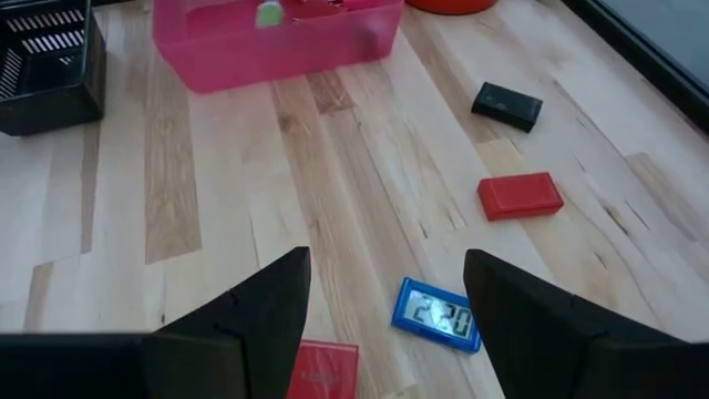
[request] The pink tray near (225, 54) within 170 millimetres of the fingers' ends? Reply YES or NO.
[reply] NO
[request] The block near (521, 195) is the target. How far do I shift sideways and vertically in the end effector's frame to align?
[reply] To center the block near (521, 195) on the tool axis, the gripper moves 12.9 centimetres to the right and 4.5 centimetres down.
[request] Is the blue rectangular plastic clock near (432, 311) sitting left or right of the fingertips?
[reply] Easy: right.
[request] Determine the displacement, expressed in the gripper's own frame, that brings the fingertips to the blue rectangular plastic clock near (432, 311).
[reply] You'd move 4.5 centimetres to the right, 10.7 centimetres down and 11.4 centimetres forward.
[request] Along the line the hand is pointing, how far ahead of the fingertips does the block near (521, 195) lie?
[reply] About 18.7 centimetres along the axis.
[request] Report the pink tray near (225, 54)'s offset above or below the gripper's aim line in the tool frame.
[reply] The gripper's vertical error to the pink tray near (225, 54), expressed in its own frame, is 6.8 centimetres up.
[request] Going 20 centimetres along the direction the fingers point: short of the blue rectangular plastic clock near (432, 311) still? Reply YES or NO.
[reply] NO
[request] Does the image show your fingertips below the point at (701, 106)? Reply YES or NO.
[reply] YES.
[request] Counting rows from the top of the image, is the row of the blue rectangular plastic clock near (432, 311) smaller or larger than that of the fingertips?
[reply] The row number is larger for the blue rectangular plastic clock near (432, 311).
